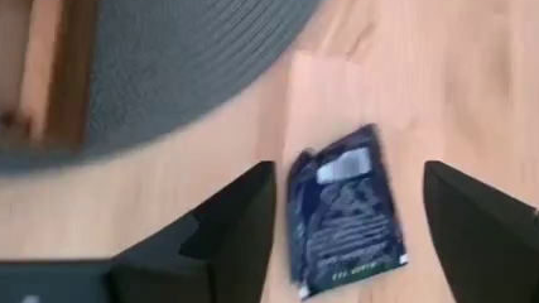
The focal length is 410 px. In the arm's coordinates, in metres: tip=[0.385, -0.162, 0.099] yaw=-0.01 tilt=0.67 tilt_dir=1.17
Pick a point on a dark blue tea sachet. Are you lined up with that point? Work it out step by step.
Dark blue tea sachet: at (346, 241)
Going straight down, the gripper lands at: (278, 200)
Offset right in the image ≈ 0.032 m
Offset up in the image ≈ -0.020 m
Image right, in the arm's axes = (cos(yaw), sin(yaw)) = (cos(-0.01), sin(-0.01)) = (1.000, -0.010)
Image up, in the arm's axes = (-sin(yaw), cos(yaw)) = (0.010, 1.000)
Move = offset right * image right + offset up * image up = 0.032 * (1.000, -0.010) + (-0.020) * (0.010, 1.000) = (0.032, -0.020) m
Target = tip + move = (0.385, -0.162) + (0.032, -0.020) = (0.417, -0.182) m
Distance to move = sqrt(0.032^2 + (-0.020)^2) = 0.038 m
Lined up (within 0.02 m)? 0.038 >= 0.02, so no
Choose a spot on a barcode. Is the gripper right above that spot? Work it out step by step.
Barcode: at (350, 166)
Going straight down, the gripper lands at: (278, 200)
Offset right in the image ≈ 0.033 m
Offset up in the image ≈ 0.016 m
Image right, in the arm's axes = (cos(yaw), sin(yaw)) = (cos(-0.01), sin(-0.01)) = (1.000, -0.010)
Image up, in the arm's axes = (-sin(yaw), cos(yaw)) = (0.010, 1.000)
Move = offset right * image right + offset up * image up = 0.033 * (1.000, -0.010) + 0.016 * (0.010, 1.000) = (0.033, 0.016) m
Target = tip + move = (0.385, -0.162) + (0.033, 0.016) = (0.418, -0.146) m
Distance to move = sqrt(0.033^2 + 0.016^2) = 0.037 m
Lined up (within 0.02 m)? 0.037 >= 0.02, so no
